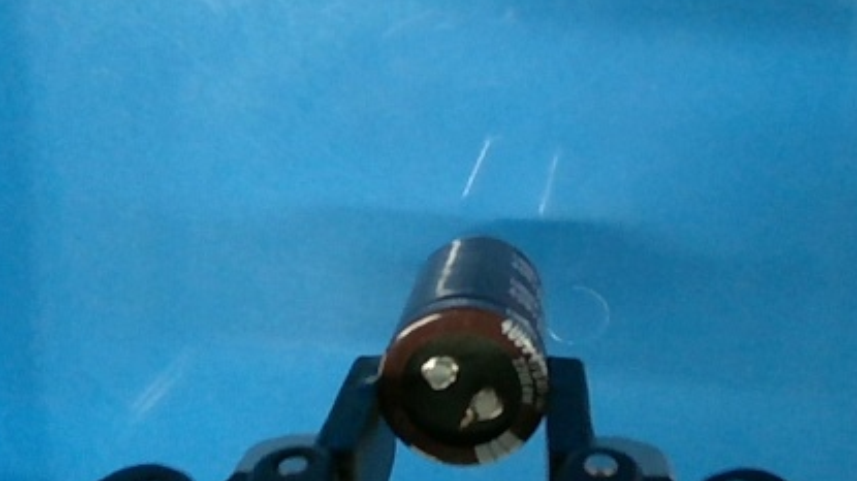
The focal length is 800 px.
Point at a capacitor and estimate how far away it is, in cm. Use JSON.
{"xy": [461, 380], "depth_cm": 14.7}
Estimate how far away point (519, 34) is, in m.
0.184
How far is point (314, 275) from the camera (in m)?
0.206
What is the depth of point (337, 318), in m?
0.209
